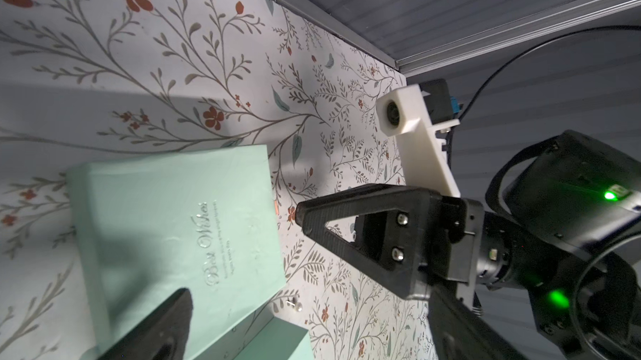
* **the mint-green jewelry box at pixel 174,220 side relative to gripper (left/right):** Left
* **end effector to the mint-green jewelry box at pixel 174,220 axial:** 0.024 m
